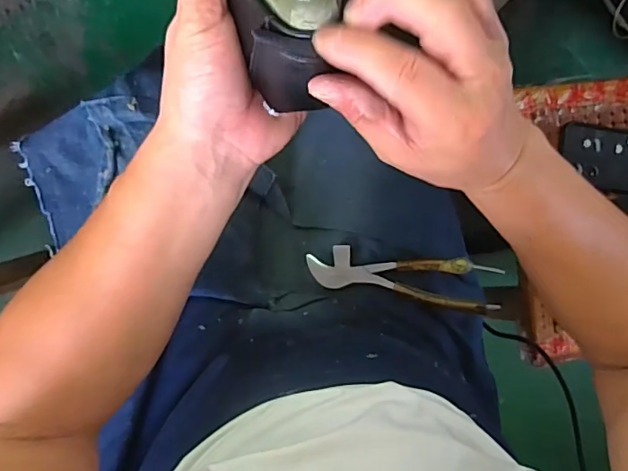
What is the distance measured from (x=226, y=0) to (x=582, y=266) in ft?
0.855

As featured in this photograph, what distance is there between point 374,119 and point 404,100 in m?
0.039

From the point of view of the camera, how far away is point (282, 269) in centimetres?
57.7

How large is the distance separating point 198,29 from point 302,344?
270 mm

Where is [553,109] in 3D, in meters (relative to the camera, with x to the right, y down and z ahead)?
(0.310, -0.162, 0.631)

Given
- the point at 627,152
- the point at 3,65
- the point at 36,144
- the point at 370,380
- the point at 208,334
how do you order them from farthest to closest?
1. the point at 3,65
2. the point at 627,152
3. the point at 36,144
4. the point at 208,334
5. the point at 370,380

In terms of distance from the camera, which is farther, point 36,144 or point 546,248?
point 36,144

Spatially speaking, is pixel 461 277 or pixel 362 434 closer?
pixel 362 434

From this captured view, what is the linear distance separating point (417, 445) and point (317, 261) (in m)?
0.249

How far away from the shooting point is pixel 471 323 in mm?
519

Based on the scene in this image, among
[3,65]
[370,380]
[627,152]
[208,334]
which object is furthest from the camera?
[3,65]

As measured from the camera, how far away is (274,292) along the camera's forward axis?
22.10 inches

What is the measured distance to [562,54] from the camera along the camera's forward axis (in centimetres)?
118.9

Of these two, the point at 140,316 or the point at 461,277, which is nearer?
the point at 140,316

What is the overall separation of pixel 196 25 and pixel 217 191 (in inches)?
3.58

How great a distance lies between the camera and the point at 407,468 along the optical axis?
316mm

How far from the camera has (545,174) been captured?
302 mm

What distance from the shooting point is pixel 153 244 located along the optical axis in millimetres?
312

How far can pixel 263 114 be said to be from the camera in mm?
306

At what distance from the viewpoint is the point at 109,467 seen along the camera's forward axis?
0.432 metres

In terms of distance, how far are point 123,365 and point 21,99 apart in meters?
0.940

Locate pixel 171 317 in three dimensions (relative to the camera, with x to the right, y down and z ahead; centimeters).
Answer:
(-9.2, 5.4, 34.7)

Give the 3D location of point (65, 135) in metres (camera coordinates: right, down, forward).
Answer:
(-0.245, -0.099, 0.544)
